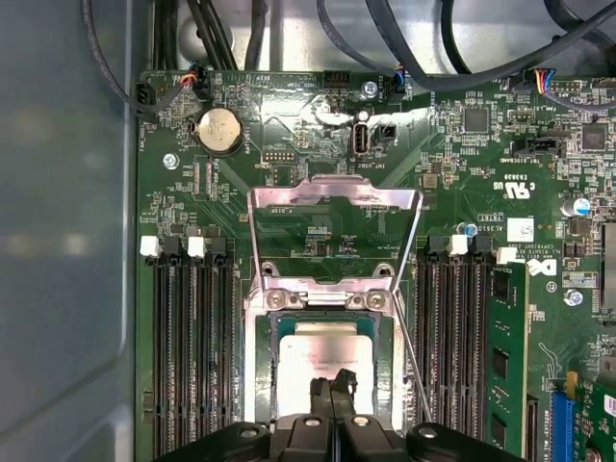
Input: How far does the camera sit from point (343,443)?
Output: I'd estimate 10.8 cm.
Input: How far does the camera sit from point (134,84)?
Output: I'd estimate 17.7 cm.
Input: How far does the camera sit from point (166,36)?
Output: I'd estimate 19.7 cm.
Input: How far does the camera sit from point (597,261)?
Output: I'd estimate 18.6 cm.
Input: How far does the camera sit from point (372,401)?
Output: I'd estimate 17.6 cm.
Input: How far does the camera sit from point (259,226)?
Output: I'd estimate 18.4 cm.
